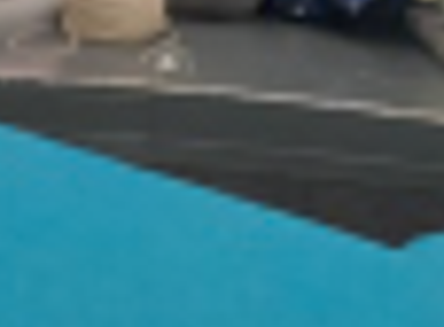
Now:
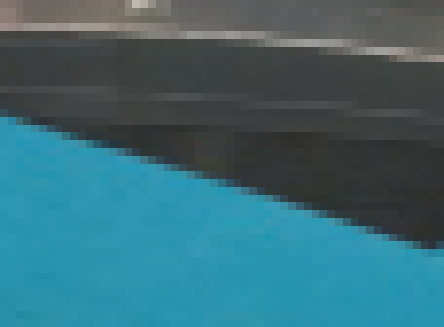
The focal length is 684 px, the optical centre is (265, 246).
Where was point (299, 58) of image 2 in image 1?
[299, 113]
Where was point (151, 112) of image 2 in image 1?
[176, 154]
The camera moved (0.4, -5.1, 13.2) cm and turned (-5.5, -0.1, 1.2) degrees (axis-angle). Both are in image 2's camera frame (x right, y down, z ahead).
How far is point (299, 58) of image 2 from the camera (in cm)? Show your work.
Match in image 1: (299, 113)
Lens distortion: too large to triangulate
Depth ≈ 62.0 cm
